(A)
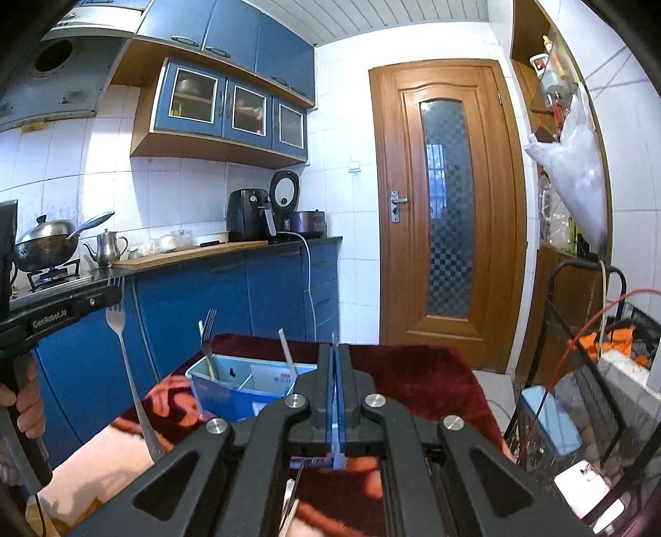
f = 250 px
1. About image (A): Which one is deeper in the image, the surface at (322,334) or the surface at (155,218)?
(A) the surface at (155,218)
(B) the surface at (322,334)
B
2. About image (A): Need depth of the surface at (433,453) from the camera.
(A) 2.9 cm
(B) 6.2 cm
B
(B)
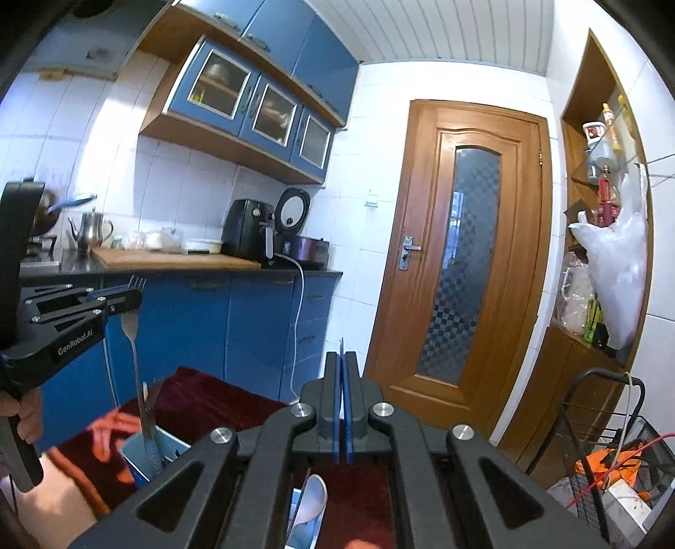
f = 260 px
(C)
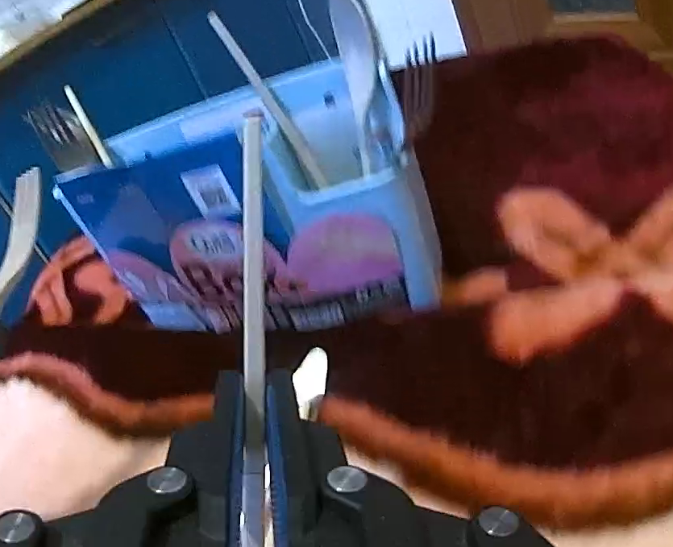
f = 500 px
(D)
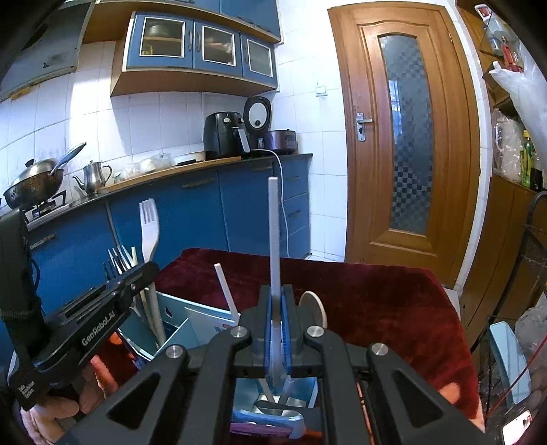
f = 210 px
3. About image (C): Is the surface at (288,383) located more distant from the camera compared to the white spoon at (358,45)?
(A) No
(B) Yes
A
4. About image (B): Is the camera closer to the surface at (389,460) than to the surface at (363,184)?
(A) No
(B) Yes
B
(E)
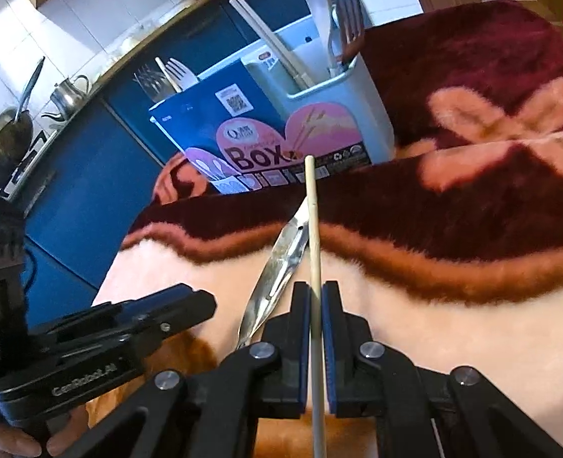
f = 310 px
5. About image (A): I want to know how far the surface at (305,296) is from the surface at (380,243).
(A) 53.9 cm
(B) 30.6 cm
A
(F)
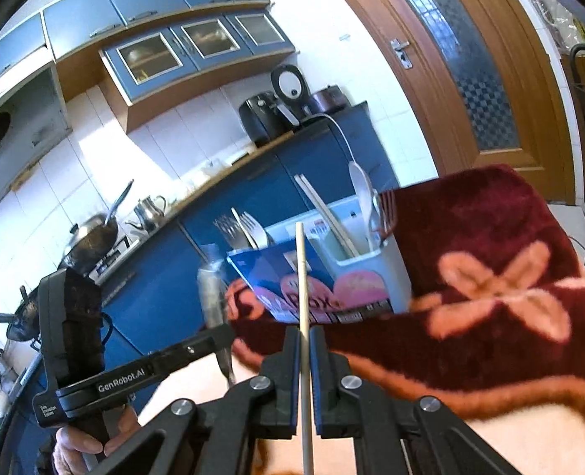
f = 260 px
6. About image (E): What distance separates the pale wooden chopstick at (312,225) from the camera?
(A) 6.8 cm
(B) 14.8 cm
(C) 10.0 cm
B
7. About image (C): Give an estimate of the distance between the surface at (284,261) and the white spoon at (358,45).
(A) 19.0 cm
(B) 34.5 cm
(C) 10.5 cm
C
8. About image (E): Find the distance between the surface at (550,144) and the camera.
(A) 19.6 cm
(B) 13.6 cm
B
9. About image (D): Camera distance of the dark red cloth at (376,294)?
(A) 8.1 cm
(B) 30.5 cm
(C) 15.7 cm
B
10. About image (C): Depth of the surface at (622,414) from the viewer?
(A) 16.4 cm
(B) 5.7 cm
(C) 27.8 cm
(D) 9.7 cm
A
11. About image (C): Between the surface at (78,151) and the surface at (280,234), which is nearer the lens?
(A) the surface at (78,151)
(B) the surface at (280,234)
B
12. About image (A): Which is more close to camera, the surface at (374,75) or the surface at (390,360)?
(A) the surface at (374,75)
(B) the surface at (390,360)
B
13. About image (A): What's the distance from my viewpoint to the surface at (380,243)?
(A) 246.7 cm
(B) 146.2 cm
B
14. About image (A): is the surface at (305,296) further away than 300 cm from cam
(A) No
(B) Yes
A
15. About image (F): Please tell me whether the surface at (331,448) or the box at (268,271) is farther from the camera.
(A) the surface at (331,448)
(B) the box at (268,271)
B
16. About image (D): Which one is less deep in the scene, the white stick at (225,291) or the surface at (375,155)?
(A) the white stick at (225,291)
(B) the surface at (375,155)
A
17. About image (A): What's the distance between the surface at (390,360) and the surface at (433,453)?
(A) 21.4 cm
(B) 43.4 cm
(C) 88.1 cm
B
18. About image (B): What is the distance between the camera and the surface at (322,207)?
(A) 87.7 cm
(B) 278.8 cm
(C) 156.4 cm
C
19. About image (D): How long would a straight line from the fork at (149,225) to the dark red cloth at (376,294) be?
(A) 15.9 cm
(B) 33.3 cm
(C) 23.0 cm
B
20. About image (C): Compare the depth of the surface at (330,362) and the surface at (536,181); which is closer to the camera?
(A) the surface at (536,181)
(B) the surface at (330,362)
B
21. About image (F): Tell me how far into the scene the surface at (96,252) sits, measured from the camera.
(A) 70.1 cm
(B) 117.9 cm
A
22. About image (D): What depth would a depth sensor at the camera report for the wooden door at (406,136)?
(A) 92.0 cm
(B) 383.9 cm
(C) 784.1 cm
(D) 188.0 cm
A
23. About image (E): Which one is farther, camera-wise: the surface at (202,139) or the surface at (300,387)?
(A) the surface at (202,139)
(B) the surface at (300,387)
A
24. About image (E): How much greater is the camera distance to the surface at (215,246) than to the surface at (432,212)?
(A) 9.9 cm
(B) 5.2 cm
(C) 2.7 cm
A
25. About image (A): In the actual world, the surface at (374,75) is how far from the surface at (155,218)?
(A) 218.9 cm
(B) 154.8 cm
B
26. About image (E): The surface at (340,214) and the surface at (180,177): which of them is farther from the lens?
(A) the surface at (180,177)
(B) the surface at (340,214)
A
